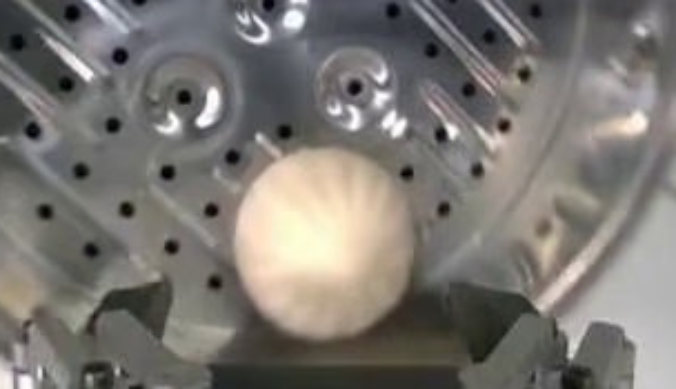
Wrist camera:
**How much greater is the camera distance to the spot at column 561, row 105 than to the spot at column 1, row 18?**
6 cm

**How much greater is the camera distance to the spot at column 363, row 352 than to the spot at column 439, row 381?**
12 cm

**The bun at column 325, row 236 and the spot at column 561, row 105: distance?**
13 cm

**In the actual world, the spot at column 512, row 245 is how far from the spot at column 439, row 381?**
15 cm

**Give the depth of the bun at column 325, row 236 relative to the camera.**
28 cm

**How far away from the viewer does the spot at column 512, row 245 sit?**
31 cm

